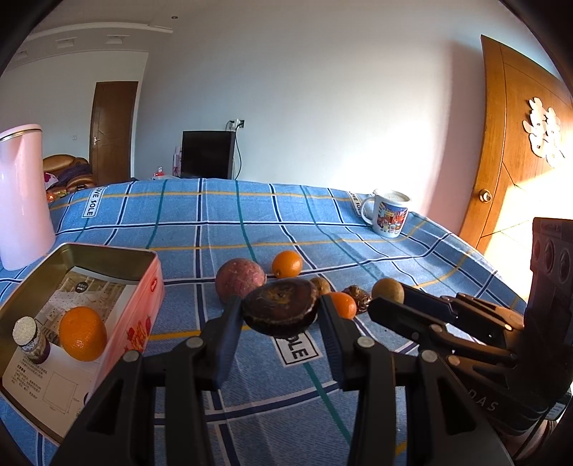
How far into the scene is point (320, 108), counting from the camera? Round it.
~118cm
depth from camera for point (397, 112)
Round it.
~91cm
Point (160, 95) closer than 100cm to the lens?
No
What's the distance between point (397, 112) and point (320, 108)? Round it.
~49cm
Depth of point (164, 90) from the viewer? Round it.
~221cm
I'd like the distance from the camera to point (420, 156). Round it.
~93cm
